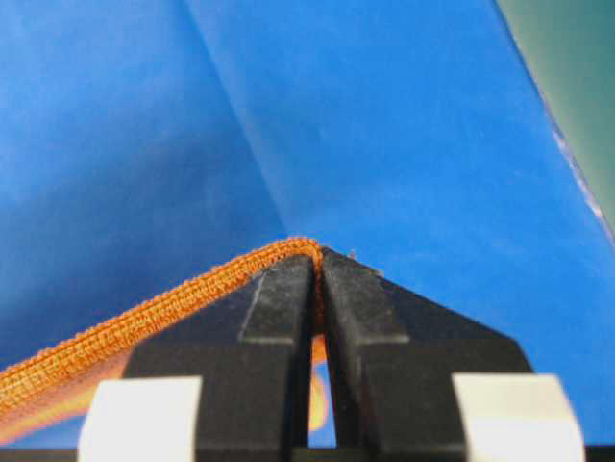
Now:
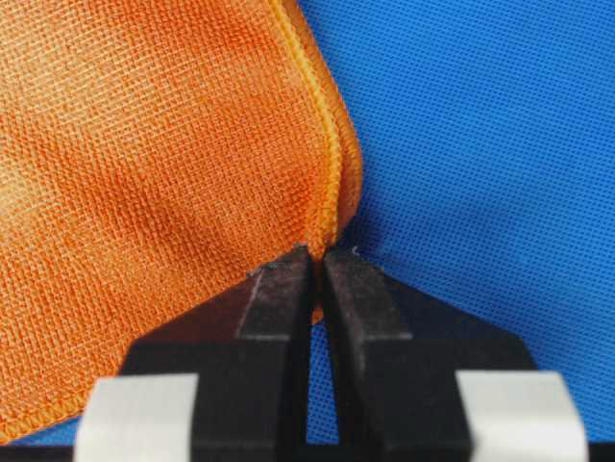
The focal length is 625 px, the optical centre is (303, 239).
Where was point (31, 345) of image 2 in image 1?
hidden
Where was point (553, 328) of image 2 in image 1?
hidden
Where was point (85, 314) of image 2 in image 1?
hidden
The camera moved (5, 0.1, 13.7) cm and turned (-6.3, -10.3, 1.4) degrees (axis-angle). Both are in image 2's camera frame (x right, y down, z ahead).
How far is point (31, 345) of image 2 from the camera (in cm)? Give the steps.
Match in image 1: hidden, so can't triangulate
Depth ≈ 17.7 cm
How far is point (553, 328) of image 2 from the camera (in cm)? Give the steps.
Match in image 1: hidden, so can't triangulate
Depth ≈ 17.4 cm
